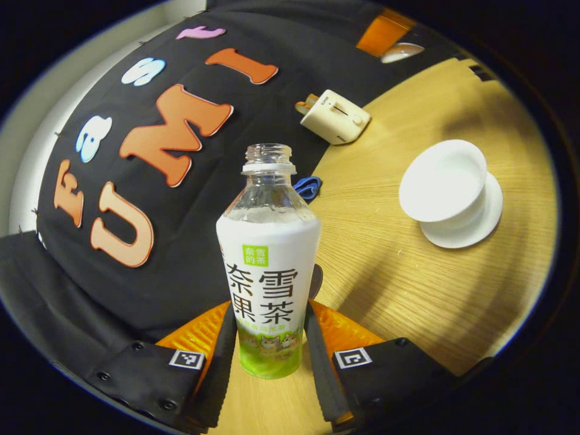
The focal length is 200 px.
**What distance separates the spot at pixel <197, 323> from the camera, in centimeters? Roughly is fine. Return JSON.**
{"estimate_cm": 9}

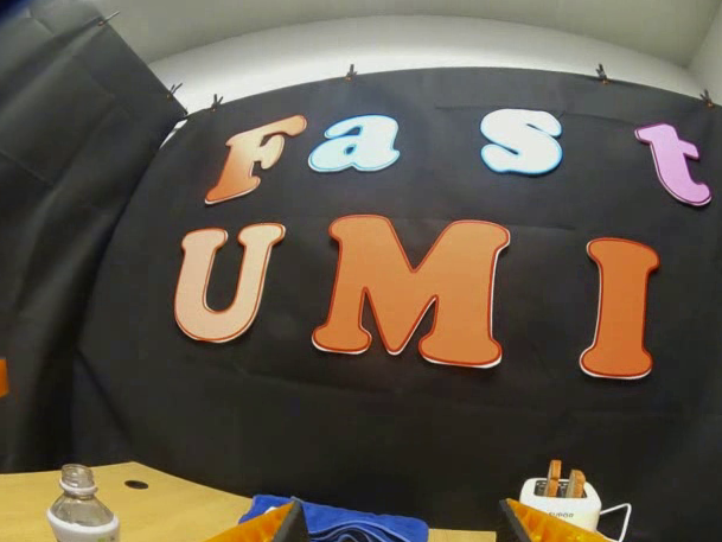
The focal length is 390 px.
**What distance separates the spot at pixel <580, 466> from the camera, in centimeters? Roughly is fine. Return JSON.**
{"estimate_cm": 53}

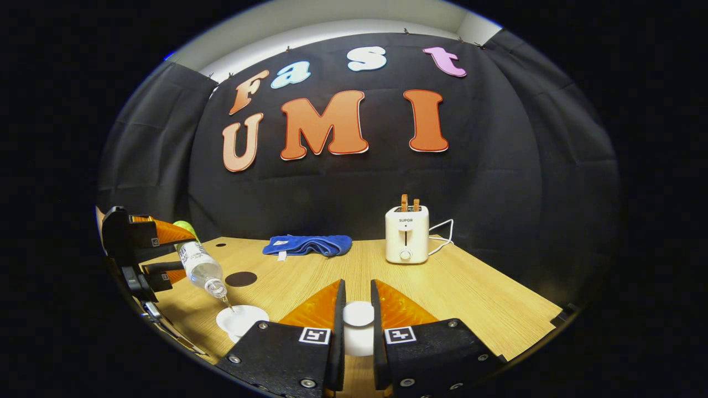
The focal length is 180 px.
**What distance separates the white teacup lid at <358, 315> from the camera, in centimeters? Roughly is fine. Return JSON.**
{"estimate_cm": 10}

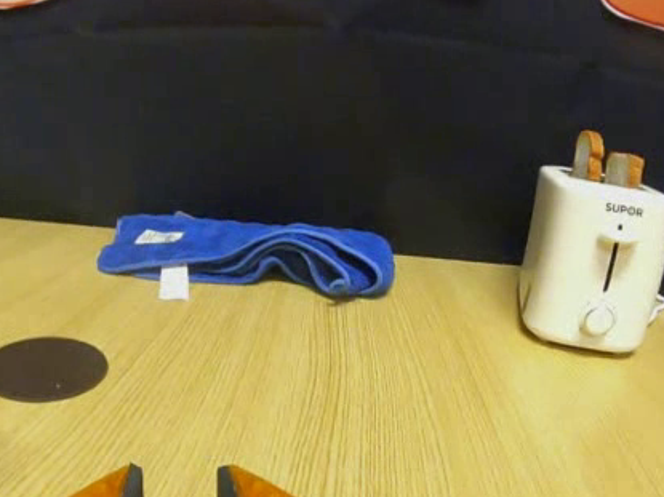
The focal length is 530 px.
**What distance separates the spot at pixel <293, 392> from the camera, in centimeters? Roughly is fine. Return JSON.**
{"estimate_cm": 35}

